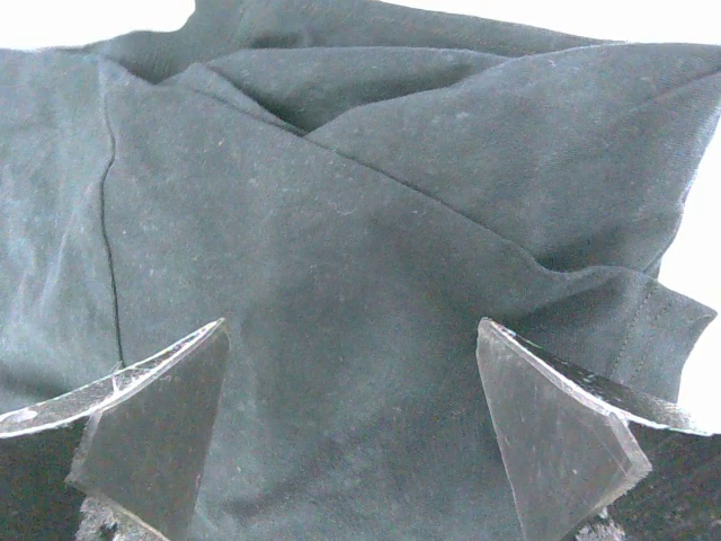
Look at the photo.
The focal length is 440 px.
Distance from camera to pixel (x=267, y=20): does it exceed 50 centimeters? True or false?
False.
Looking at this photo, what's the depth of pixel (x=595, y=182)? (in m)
About 0.150 meters.
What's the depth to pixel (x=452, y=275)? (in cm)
About 16.2 centimeters.
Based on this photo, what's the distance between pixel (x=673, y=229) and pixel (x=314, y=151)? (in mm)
About 133 millimeters.
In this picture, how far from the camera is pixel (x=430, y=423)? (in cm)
About 16.2 centimeters.
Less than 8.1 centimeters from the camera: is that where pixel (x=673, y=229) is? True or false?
False.
